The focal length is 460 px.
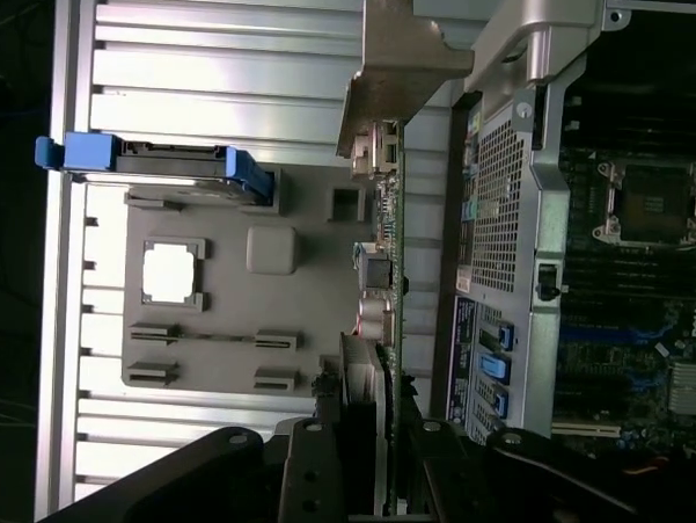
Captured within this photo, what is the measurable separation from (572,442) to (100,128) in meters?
0.512

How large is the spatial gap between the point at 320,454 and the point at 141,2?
0.457 m

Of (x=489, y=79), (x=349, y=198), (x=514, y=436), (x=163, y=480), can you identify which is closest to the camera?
(x=163, y=480)

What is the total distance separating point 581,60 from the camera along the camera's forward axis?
0.261 meters

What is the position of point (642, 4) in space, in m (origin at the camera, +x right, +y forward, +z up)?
(0.158, 0.245, 0.138)

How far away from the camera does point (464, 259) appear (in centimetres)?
38.3

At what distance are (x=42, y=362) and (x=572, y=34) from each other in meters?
0.493

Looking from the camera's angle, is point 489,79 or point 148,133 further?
point 148,133

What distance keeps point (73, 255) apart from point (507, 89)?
15.74 inches

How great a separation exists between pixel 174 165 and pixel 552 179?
0.213 metres

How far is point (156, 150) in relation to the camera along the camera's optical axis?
0.258m

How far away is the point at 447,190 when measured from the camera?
0.399 metres

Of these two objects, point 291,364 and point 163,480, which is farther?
point 291,364

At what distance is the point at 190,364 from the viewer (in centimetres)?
41.0

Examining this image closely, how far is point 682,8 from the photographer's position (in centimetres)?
24.6

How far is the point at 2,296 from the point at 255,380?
51.02 inches

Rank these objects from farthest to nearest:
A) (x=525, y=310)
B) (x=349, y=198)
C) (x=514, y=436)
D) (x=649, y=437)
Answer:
1. (x=649, y=437)
2. (x=349, y=198)
3. (x=525, y=310)
4. (x=514, y=436)

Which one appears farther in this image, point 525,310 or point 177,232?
point 177,232

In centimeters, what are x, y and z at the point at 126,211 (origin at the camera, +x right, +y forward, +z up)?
(-20.4, 41.5, 4.6)

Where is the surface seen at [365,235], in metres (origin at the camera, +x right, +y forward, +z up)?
(0.015, 0.411, 0.023)

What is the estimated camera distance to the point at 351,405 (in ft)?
0.419

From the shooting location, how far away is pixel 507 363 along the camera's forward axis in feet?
0.897

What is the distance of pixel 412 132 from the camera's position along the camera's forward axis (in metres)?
0.413
